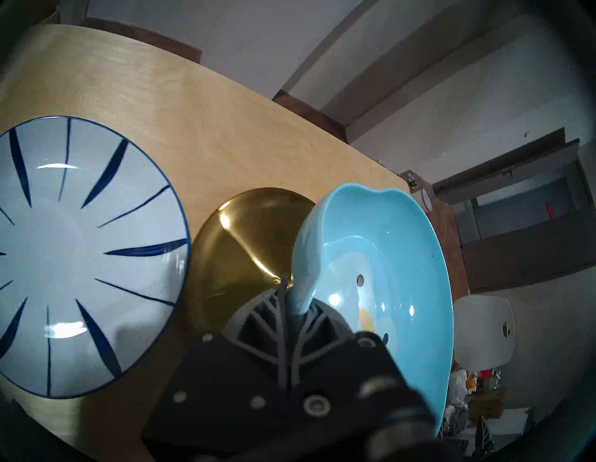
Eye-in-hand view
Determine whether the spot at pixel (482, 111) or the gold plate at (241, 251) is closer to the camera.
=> Closer: the gold plate at (241, 251)
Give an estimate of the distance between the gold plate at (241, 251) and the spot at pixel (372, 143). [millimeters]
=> Estimated: 2015 millimeters.
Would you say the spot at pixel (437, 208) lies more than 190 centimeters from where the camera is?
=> yes
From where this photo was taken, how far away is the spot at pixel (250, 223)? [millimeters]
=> Around 244 millimeters.
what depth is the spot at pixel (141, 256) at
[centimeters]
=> It's roughly 17.4 centimeters from the lens.
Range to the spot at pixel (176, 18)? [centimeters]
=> 102.5 centimeters from the camera.
